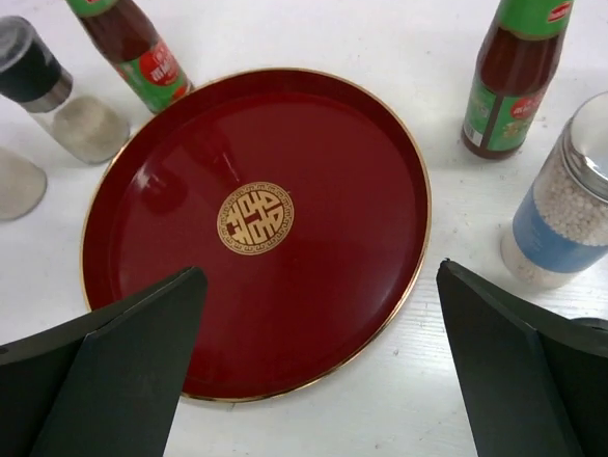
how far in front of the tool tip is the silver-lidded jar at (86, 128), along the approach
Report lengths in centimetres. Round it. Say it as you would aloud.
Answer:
twenty-four centimetres
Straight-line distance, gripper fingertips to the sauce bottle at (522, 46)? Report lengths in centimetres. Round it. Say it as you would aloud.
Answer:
twenty centimetres
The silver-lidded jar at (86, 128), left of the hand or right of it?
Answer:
left
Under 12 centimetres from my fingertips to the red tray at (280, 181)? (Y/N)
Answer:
N
